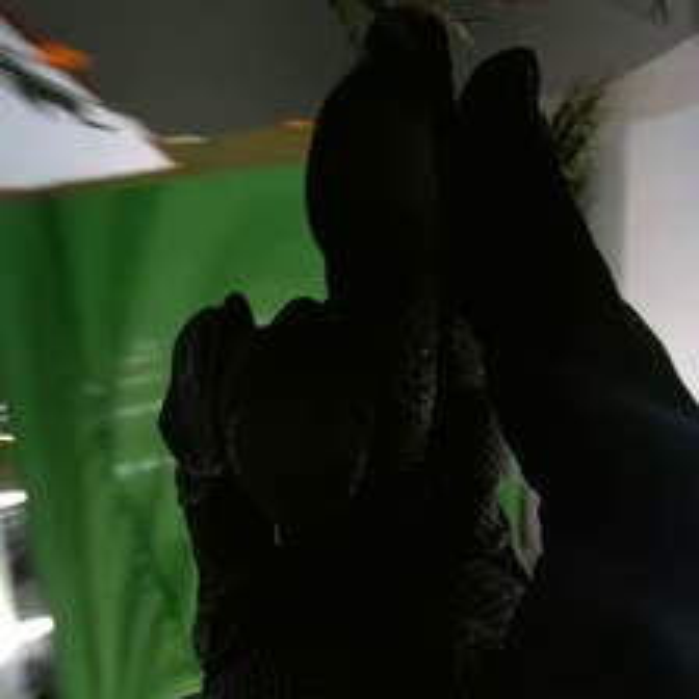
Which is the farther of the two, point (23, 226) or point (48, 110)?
point (23, 226)

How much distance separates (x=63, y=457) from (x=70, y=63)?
1.338 m

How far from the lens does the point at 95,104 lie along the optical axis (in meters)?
0.218

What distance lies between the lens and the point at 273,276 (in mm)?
1355

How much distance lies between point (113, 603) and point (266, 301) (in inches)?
32.36

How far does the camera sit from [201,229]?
1.275 metres

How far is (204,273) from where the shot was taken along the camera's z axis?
1.287 m

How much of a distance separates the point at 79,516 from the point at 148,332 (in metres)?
0.424

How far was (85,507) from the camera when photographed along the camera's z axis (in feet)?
3.977

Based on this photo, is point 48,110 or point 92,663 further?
point 92,663

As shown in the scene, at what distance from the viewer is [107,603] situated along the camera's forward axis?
125.3 cm

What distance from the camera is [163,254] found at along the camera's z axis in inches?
48.88

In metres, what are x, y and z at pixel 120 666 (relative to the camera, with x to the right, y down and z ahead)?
(-0.854, 0.659, 1.281)

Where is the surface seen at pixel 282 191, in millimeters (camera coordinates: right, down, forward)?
(-270, -333, 1346)

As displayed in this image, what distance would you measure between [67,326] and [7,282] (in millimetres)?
169

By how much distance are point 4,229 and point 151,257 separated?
0.406 metres

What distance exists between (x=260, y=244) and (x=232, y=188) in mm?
151

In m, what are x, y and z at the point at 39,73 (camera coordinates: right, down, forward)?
(-0.163, -0.080, 0.182)

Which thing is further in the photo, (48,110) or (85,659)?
(85,659)

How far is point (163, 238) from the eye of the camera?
123.9cm

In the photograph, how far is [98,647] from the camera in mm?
1257
